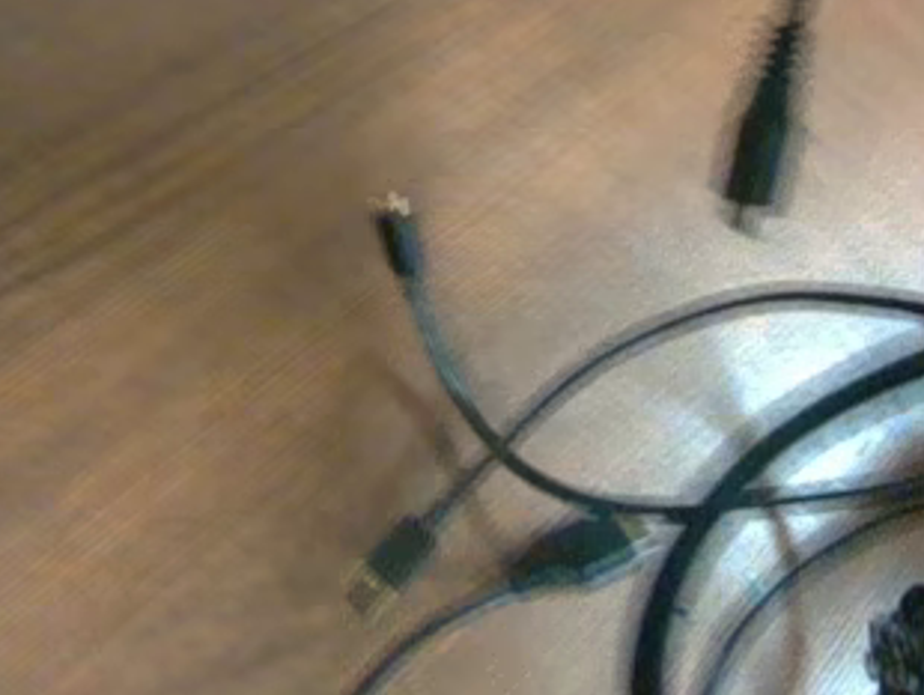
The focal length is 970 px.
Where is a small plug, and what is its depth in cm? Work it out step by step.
Position in the image: (397, 556)
Endpoints: (351, 605), (431, 525)
Span in the image = sqrt((431 - 351)**2 + (605 - 525)**2) = 113 px
Physical span ~ 3.6 cm
Distance = focal length * physical span / span in the image = 970 * 3.6 / 113 = 30.9 cm
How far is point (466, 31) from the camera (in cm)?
39.7
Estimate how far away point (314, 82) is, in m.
0.37
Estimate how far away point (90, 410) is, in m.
0.31
